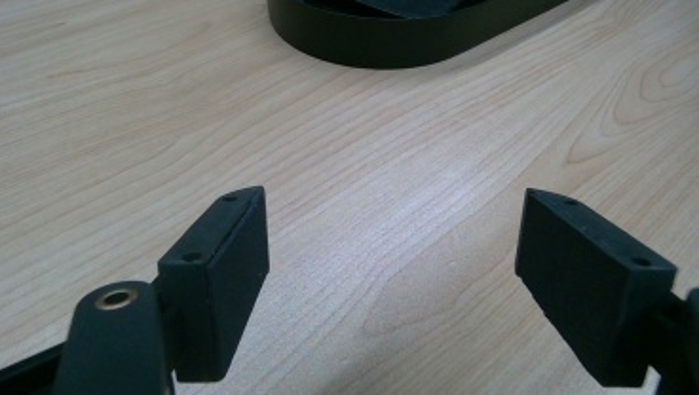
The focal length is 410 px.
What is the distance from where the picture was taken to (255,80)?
233 mm

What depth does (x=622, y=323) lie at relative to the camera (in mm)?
68

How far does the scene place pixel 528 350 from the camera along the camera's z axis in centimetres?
13.9

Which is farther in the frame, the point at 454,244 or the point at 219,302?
the point at 454,244

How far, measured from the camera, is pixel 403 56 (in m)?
0.23

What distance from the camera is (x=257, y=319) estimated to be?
0.478 feet

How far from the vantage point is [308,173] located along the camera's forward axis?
0.19m

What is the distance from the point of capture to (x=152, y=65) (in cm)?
24.2

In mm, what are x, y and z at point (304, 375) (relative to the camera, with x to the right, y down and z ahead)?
(-14, 58, 134)

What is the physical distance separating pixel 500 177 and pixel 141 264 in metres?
0.16

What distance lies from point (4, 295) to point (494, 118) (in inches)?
8.86

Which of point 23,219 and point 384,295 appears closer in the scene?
point 384,295

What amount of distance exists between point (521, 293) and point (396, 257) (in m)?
0.05

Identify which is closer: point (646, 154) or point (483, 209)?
point (483, 209)

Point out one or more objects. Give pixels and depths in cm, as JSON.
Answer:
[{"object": "tray", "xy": [407, 44], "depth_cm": 22.9}]

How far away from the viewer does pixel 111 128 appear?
20.7 centimetres

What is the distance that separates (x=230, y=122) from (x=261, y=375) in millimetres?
127

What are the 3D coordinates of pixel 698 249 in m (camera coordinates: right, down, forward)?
(0.141, 0.021, 0.165)
